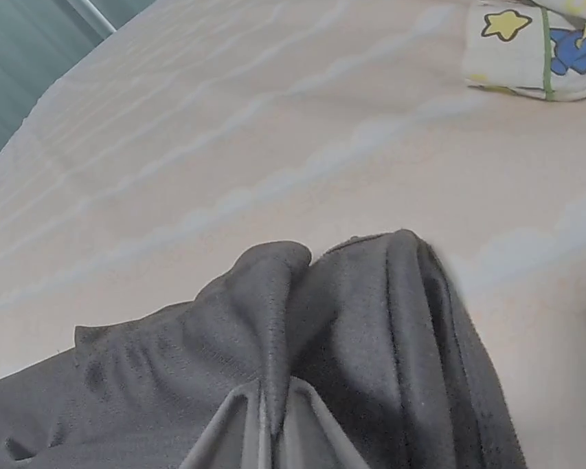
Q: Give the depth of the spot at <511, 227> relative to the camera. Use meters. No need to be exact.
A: From where the picture was taken, the spot at <511, 227> is about 0.11 m away.
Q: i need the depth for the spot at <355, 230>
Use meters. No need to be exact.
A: The distance from the camera to the spot at <355, 230> comes out to 0.14 m.
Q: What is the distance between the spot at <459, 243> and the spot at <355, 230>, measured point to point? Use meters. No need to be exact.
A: Measured point to point, the spot at <459, 243> and the spot at <355, 230> are 0.04 m apart.
